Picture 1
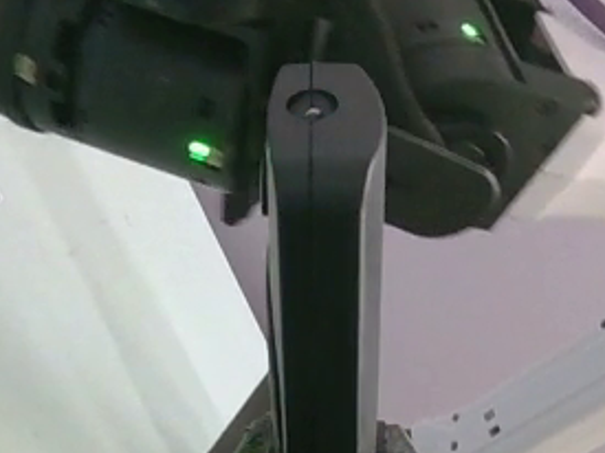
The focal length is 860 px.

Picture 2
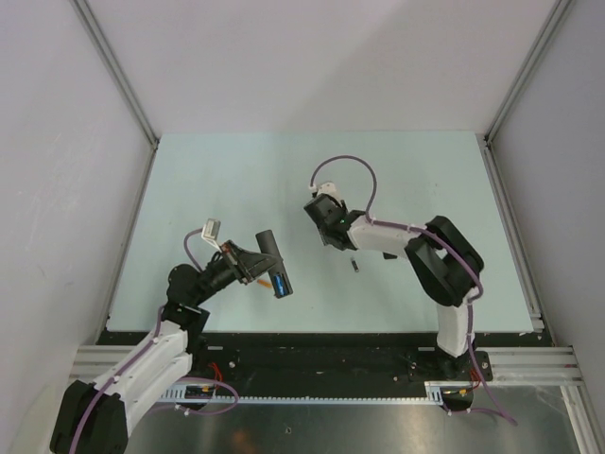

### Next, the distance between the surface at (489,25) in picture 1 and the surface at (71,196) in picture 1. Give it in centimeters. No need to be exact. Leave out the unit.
37

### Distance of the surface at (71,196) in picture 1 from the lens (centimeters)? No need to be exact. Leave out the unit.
57

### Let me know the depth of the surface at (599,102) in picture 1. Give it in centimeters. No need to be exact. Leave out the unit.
27

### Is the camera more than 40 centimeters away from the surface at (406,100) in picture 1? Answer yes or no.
no

